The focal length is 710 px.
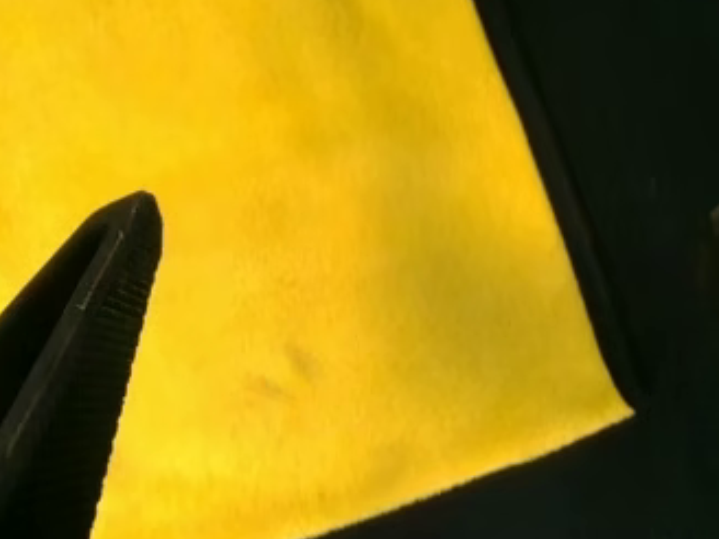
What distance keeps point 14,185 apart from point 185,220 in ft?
0.189

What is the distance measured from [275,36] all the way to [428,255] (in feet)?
0.279

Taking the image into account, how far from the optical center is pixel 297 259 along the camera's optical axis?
23.6cm

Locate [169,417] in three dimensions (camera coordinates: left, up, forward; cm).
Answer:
(6.6, -5.2, 24.5)

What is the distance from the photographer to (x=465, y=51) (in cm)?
22.4

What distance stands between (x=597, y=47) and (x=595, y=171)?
0.129ft

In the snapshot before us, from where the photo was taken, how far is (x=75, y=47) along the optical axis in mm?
226

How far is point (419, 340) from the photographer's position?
0.239 m

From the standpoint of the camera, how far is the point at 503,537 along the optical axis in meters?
0.246

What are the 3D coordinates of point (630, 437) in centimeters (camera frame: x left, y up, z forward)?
(-9.3, -5.7, 24.0)

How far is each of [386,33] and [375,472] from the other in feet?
0.480

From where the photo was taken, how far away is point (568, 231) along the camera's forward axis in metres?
0.231

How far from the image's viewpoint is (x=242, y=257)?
236 mm

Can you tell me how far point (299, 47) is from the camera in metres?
0.224

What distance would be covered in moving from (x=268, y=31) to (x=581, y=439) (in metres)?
0.170

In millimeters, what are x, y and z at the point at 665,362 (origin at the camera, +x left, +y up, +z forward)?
(-103, -31, 236)

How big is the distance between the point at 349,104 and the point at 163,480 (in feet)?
0.477

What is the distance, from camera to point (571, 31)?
22.6cm
